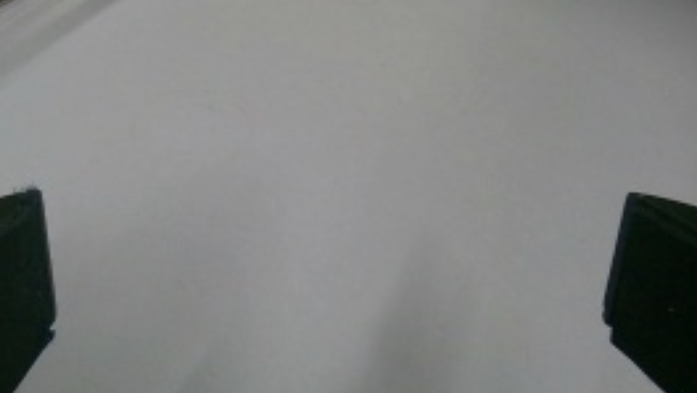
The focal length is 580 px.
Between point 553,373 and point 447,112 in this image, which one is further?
point 447,112

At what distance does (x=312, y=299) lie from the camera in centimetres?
15.8

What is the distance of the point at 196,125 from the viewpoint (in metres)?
0.19

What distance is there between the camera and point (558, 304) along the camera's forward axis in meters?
0.18

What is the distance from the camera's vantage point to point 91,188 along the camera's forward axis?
16.3 cm

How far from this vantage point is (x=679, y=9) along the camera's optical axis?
31.9cm

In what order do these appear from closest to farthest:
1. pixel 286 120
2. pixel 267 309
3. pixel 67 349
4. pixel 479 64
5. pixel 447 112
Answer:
pixel 67 349 → pixel 267 309 → pixel 286 120 → pixel 447 112 → pixel 479 64

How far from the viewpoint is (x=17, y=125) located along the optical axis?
170 millimetres

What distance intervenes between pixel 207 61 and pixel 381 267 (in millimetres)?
103

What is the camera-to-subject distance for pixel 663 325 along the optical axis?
8.0 cm

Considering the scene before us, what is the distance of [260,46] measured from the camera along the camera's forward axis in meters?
0.22

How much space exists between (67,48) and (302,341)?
5.42 inches

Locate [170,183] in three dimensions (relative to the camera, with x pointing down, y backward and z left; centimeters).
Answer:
(-0.4, -17.1, 5.5)

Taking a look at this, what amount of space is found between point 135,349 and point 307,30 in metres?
0.15

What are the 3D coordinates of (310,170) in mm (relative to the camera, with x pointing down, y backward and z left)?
(-9, -188, 13)

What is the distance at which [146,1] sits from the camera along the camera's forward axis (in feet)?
0.74

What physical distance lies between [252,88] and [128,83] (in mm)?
44

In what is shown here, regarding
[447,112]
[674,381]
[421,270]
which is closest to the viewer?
[674,381]

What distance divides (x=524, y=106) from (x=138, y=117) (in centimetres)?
14.8

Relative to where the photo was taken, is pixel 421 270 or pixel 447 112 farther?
pixel 447 112

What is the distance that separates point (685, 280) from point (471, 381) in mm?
86

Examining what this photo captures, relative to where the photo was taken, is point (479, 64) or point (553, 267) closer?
point (553, 267)

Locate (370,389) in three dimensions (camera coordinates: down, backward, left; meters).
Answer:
(0.048, -0.146, -0.005)
